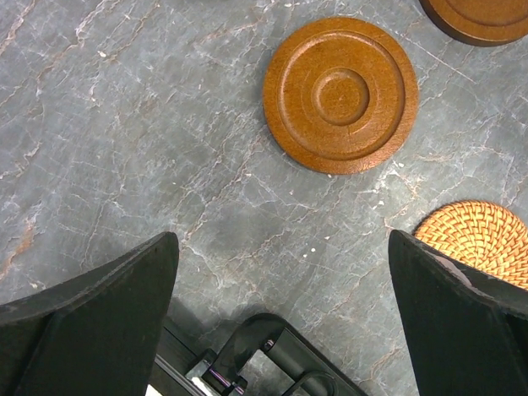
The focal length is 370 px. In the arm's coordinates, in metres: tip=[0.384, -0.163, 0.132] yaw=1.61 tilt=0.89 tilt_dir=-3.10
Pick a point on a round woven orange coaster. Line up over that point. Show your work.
Round woven orange coaster: at (473, 230)
Spot straight below the gripper: (284, 221)
Offset right in the image ≈ 0.139 m
Offset up in the image ≈ -0.008 m
Image right, in the arm's axes = (cos(yaw), sin(yaw)) = (cos(1.61), sin(1.61)) = (-0.039, 0.999)
Image up, in the arm's axes = (-sin(yaw), cos(yaw)) = (-0.999, -0.039)
Move = offset right * image right + offset up * image up = 0.139 * (-0.039, 0.999) + (-0.008) * (-0.999, -0.039) = (0.003, 0.139) m
Target = tip + move = (0.384, -0.163) + (0.003, 0.139) = (0.387, -0.024) m
Length of the move = sqrt(0.003^2 + 0.139^2) = 0.139 m
Lined up before the move (within 0.02 m)? 0.139 >= 0.02, so no
